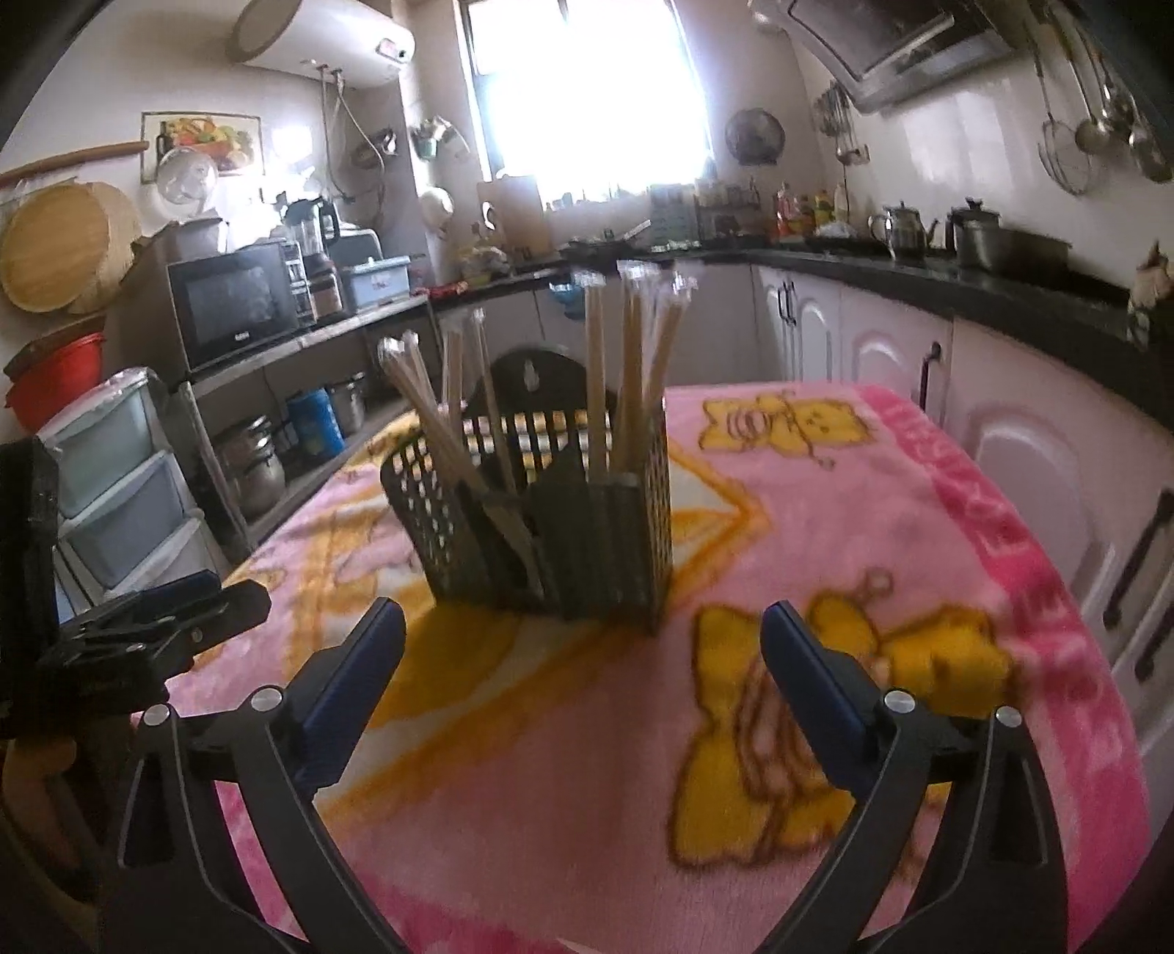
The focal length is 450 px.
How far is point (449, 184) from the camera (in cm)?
185.0
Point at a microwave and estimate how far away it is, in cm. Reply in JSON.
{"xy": [250, 286], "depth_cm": 81.0}
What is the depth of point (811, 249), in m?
0.986
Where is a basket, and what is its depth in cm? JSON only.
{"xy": [601, 538], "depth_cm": 24.5}
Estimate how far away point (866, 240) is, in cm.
89.6
